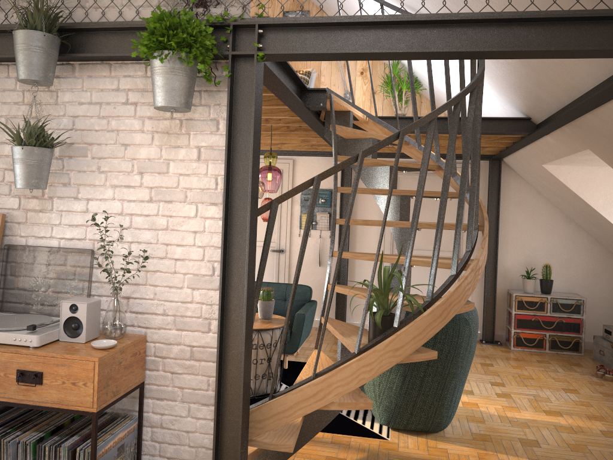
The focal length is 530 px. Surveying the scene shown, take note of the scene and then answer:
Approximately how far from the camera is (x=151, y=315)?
269 centimetres

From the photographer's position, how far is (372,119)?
472 centimetres

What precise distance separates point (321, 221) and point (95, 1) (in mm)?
4895

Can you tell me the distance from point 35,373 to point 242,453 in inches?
39.7

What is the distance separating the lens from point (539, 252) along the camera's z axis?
682 cm

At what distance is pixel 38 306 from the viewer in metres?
2.77

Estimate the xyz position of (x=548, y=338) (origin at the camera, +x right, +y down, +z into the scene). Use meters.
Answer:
(2.93, 1.58, 6.42)

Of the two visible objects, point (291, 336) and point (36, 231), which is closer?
point (36, 231)

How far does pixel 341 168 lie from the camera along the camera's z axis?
2733 millimetres

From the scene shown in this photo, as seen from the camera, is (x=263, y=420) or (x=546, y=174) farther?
(x=546, y=174)

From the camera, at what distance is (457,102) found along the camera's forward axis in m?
3.04

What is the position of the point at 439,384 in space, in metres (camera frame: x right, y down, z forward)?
(0.95, 1.27, 3.81)

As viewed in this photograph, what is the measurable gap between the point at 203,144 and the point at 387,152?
434 centimetres

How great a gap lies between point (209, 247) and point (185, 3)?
1221mm

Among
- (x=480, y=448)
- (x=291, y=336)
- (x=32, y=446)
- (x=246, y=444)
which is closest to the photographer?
(x=32, y=446)

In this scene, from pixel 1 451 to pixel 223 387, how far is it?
3.27 feet

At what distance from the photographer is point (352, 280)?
7241 mm

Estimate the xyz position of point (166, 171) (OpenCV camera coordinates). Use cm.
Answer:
(-71, -18, 268)

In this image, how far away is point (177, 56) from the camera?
2.39m

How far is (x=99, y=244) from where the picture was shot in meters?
2.75

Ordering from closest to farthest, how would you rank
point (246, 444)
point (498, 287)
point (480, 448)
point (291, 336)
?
point (246, 444) → point (480, 448) → point (291, 336) → point (498, 287)

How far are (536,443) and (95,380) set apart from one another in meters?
3.17

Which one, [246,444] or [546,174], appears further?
[546,174]
